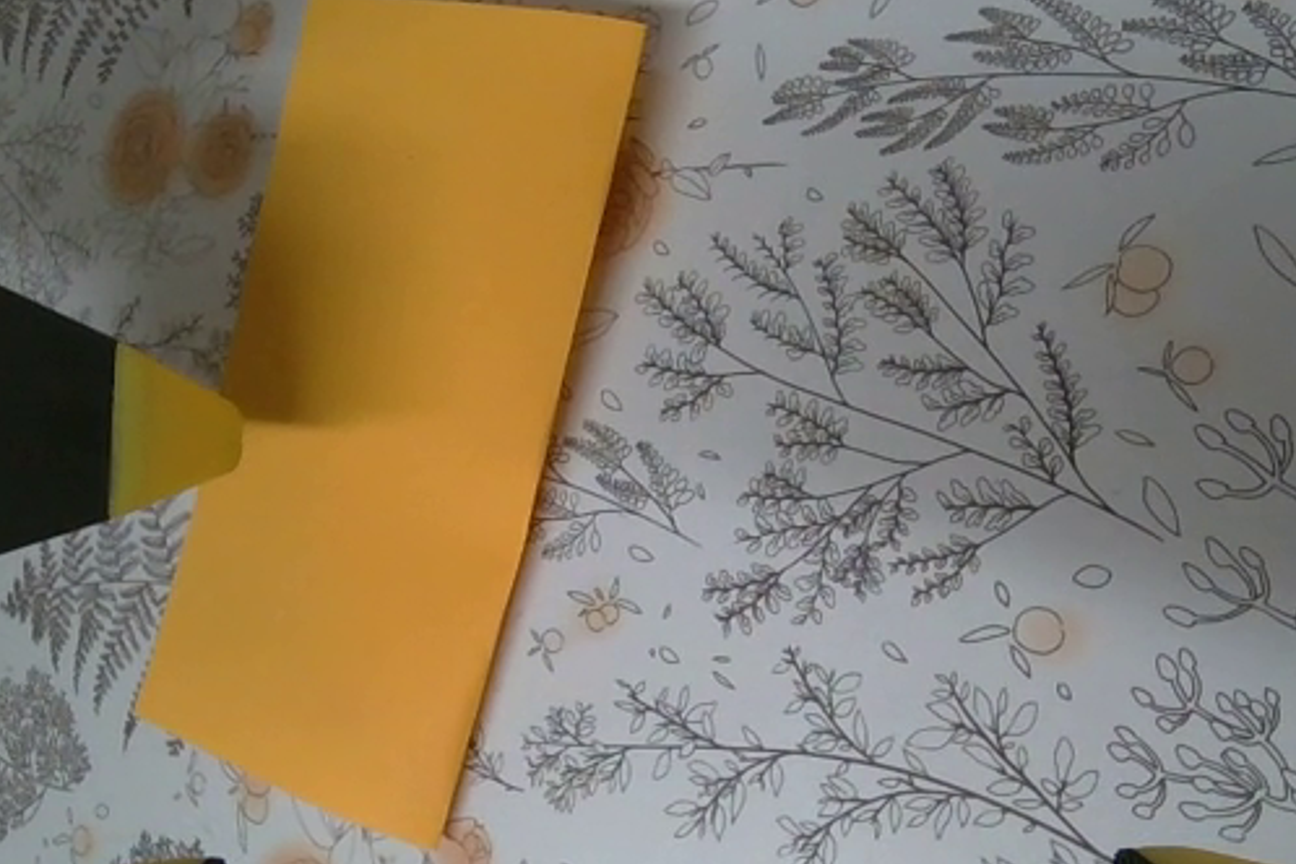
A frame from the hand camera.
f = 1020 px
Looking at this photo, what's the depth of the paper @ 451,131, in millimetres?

249 millimetres

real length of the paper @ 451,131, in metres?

0.204 metres

